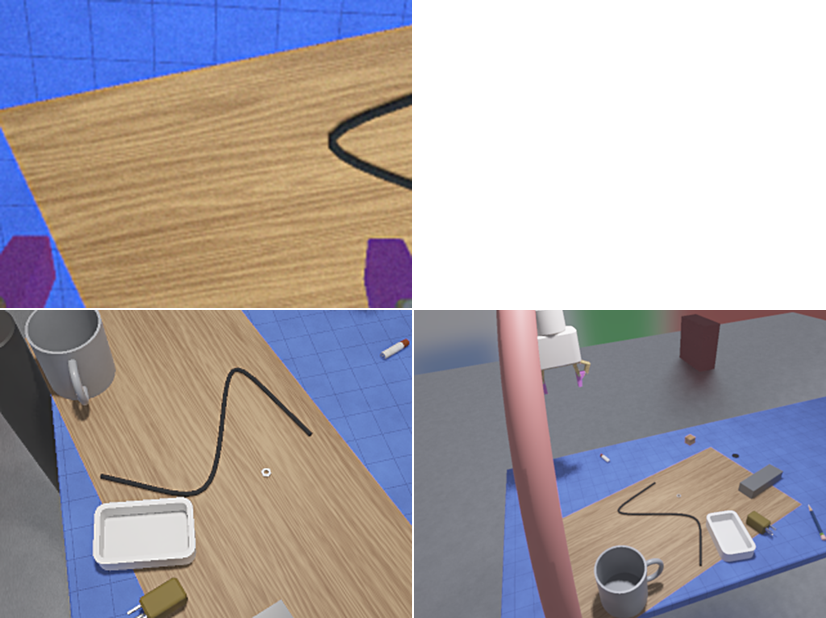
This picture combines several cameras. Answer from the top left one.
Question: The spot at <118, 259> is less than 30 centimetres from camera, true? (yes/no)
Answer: No.

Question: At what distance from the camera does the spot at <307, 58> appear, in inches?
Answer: It's about 17.1 inches away.

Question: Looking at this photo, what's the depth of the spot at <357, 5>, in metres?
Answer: 0.416 metres, roughly.

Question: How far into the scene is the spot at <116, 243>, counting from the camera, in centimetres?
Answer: Depth: 50.9 centimetres.

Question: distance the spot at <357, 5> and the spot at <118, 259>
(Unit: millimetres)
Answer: 235 millimetres or so.

